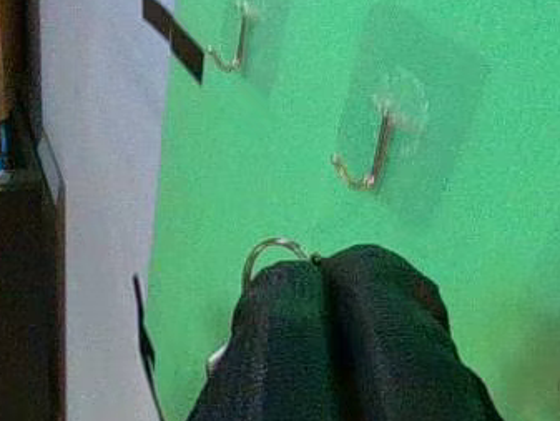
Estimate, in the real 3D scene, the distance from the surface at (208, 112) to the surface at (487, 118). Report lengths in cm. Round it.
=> 18 centimeters
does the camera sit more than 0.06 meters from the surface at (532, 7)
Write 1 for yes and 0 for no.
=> 1
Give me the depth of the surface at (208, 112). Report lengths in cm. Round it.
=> 31 centimeters
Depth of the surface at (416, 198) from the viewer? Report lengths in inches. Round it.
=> 7 inches
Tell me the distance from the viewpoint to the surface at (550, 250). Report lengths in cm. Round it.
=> 14 centimeters
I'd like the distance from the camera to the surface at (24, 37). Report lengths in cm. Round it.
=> 80 centimeters
